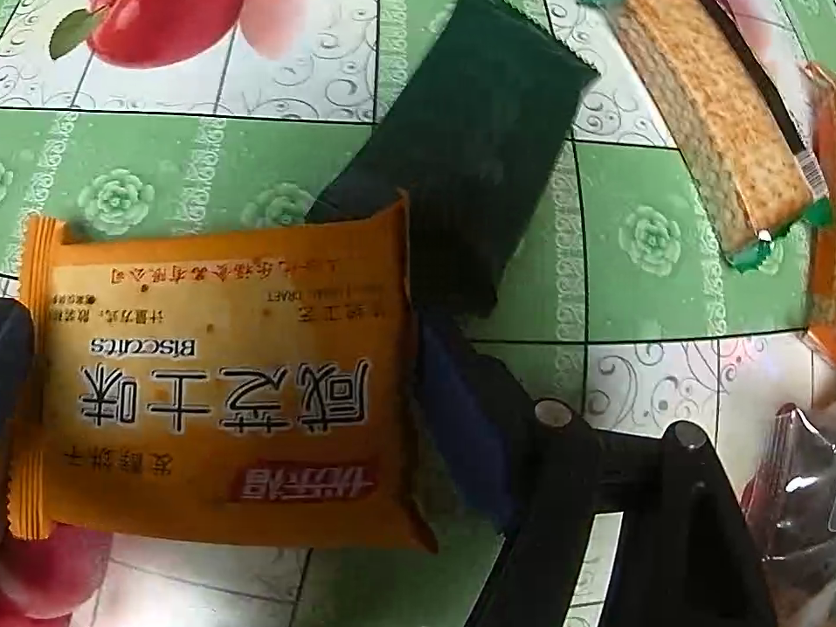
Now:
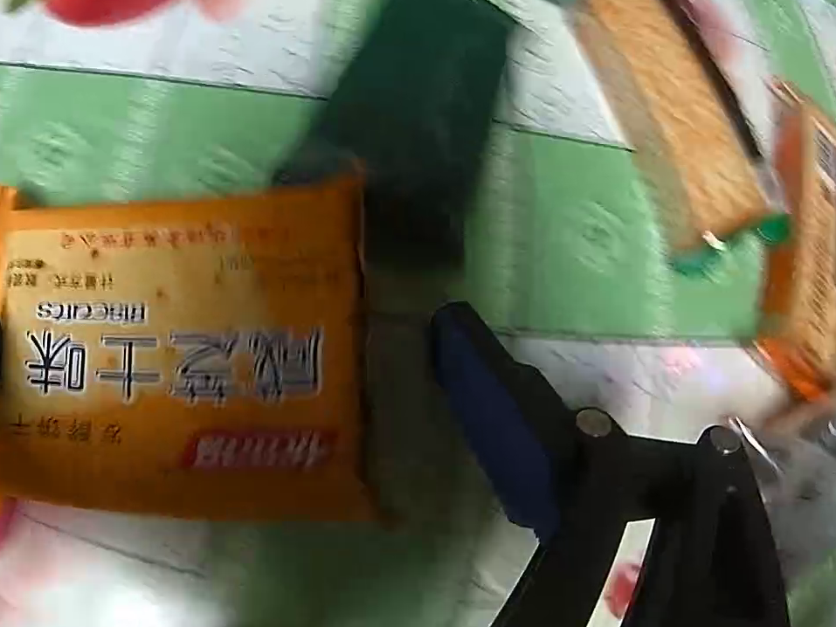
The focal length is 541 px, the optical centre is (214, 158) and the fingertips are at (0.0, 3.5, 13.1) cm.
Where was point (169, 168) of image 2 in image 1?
[232, 207]
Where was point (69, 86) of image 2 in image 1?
[124, 128]
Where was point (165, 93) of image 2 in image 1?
[222, 131]
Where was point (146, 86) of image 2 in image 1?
[202, 124]
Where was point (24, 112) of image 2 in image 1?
[80, 158]
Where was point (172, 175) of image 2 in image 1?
[234, 214]
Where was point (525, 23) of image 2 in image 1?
[565, 30]
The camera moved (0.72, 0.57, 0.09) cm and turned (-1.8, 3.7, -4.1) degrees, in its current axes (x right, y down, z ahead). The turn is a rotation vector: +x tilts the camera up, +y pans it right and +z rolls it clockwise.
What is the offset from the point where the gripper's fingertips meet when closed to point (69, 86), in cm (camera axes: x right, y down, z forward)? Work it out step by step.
In image 1: (124, 128)
Lens distortion: too large to triangulate
Depth ≈ 15.9 cm
Right of the camera ≈ -4.4 cm
Down from the camera ≈ -2.2 cm
Offset = (right, down, depth) - fingertips = (-4.4, -2.2, 15.9) - (0.0, 3.5, 13.1) = (-4.4, -5.7, 2.8) cm
Would the fingertips close on that exact spot? no
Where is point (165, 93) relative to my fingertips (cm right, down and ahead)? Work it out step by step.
In image 1: (222, 131)
Lens distortion: small
Corrected for the turn = (222, 131) rotated by (1.8, -3.7, 4.1) degrees = (190, 113)
Parallax in x = 190 - 165 = 25 px
Pixels from centre = 190 - 214 = -24 px
Depth = (focal length · move right - pixels from centre · move ahead) / parallax = (541 · 0.72 - (-24) · 0.09) / 25 = (389.52 - (-2.16)) / 25 = 391.68 / 25 = 15.7 cm
Right of the camera = (x - centre x) · depth / focal length = (165 - 214) · 15.7 / 541 = -1.4 cm
Down from the camera = (y - centre y) · depth / focal length = (93 - 158) · 15.7 / 541 = -1.9 cm
Offset = (right, down, depth) - fingertips = (-1.4, -1.9, 15.7) - (0.0, 3.5, 13.1) = (-1.4, -5.4, 2.6) cm
Would the fingertips close on that exact spot? no
